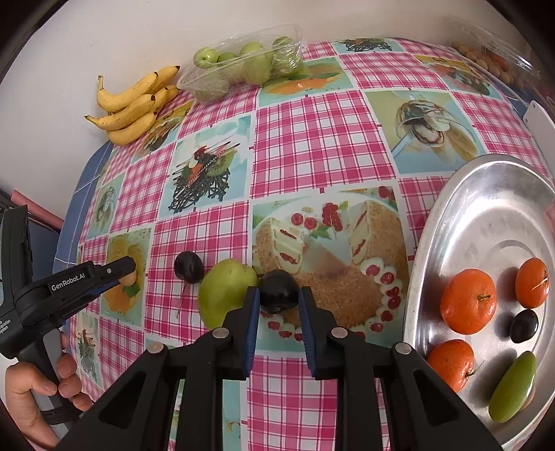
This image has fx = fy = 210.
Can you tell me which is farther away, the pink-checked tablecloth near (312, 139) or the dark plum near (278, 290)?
Looks like the pink-checked tablecloth.

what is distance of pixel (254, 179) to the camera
Roughly 18.3 cm.

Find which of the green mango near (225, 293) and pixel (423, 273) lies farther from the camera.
The green mango near (225, 293) is further.

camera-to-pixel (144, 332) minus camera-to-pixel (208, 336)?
10.0 cm farther.

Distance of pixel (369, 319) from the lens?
Looks like 11.9 cm.

